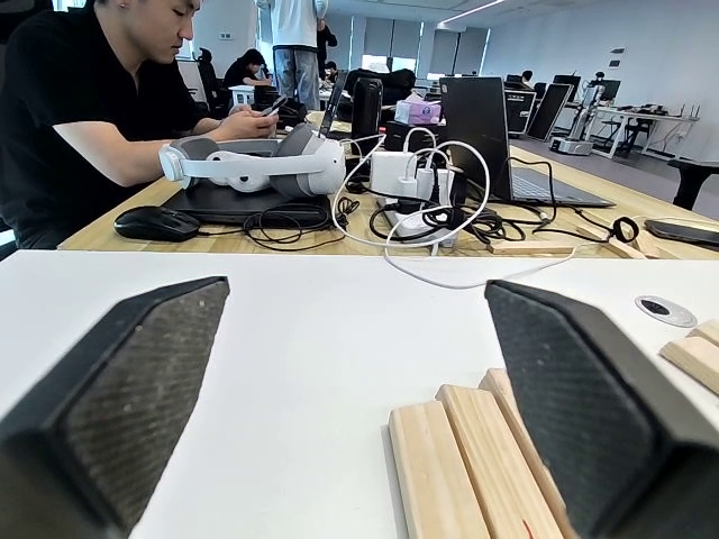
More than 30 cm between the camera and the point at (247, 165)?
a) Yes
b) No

a

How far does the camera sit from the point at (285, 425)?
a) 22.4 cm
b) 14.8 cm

a

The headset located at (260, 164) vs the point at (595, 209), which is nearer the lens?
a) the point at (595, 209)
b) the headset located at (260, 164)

b

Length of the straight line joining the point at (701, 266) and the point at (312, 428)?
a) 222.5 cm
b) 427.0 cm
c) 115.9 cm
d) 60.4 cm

d

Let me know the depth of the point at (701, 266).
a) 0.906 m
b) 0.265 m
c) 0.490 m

c

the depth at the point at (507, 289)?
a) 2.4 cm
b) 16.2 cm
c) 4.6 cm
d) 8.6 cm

d

